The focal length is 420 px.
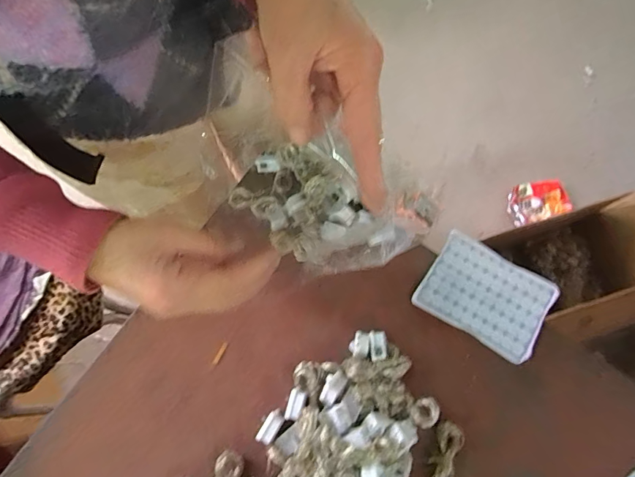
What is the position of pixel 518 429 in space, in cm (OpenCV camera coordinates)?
(20.1, 19.1, 41.6)

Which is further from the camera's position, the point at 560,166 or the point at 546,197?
the point at 560,166

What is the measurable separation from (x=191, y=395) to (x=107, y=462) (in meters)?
0.10

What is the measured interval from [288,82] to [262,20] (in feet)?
0.13

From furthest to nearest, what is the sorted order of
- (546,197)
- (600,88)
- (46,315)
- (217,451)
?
(600,88) > (546,197) > (46,315) > (217,451)

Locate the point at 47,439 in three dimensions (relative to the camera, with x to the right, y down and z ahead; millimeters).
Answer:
(-263, 195, 405)

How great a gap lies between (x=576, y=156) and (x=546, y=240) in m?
0.52

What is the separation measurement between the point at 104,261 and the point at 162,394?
201mm

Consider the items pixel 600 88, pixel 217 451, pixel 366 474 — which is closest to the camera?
pixel 366 474

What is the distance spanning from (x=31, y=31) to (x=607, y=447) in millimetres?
563

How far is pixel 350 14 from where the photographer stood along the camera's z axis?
0.735ft

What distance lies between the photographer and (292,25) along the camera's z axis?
0.22 m

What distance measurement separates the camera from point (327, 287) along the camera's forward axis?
452mm

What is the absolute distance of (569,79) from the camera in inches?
56.33

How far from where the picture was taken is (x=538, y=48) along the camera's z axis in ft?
4.86

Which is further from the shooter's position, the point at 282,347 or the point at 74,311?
the point at 74,311

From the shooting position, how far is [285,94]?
234 millimetres

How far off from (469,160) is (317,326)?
1.07m

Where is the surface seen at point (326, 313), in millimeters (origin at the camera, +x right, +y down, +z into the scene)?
(10, 79, 441)

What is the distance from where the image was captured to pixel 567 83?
143.9 cm

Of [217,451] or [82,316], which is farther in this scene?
[82,316]

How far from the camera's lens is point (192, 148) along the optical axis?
1.569ft

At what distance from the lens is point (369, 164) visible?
24.7 cm
